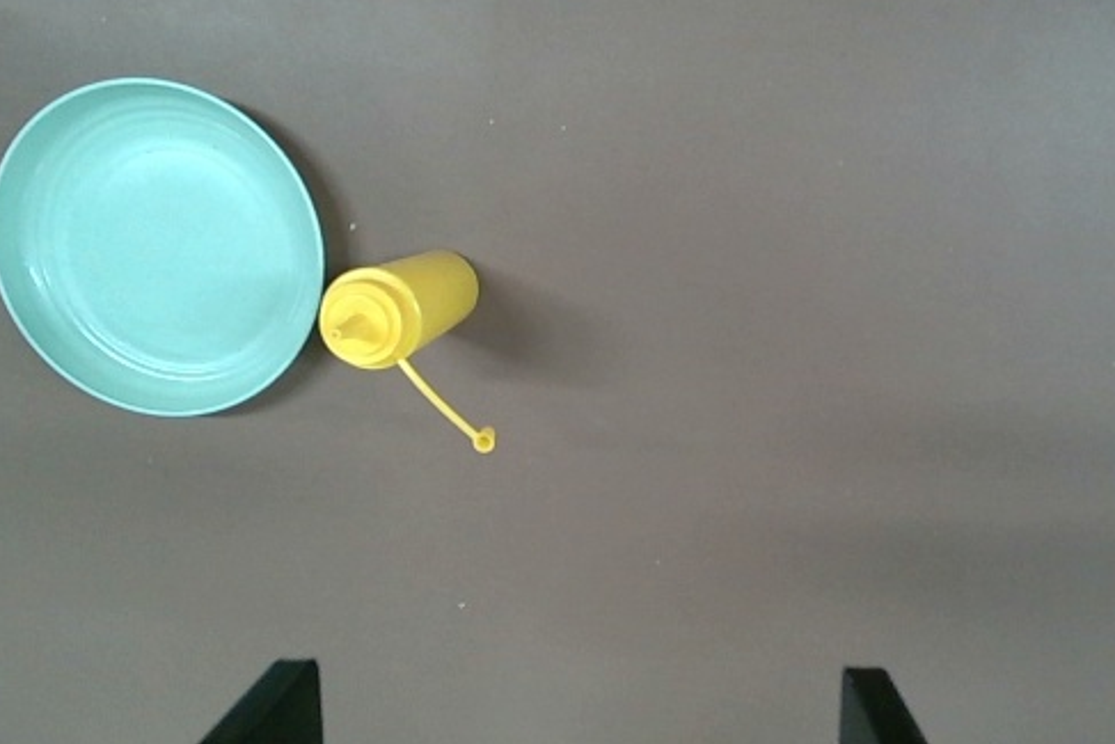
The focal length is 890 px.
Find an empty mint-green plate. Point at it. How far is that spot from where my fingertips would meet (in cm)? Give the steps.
Where the fingertips would meet: pixel (588, 685), depth: about 16.4 cm
Empty mint-green plate: pixel (156, 246), depth: about 53.6 cm
Ahead = object depth - fingertip depth = 53.6 - 16.4 = 37.2 cm
Right of the fingertips: about -28.8 cm
Down from the fingertips: about -13.1 cm
Total distance = sqrt(ahead^2 + right^2 + down^2) = sqrt(37.2^2 + (-28.8)^2 + (-13.1)^2) = 48.8 cm
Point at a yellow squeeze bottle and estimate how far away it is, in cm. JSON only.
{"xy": [401, 310], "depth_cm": 40.1}
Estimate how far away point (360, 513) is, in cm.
57.7
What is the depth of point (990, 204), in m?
0.53
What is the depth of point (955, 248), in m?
0.53
